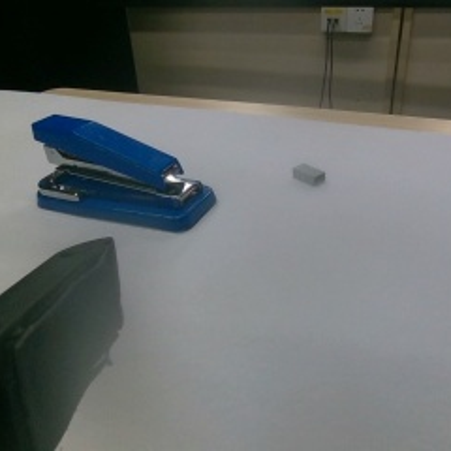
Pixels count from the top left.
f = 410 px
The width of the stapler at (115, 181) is 2.3 inches.
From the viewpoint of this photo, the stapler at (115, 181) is 11.2 inches away.
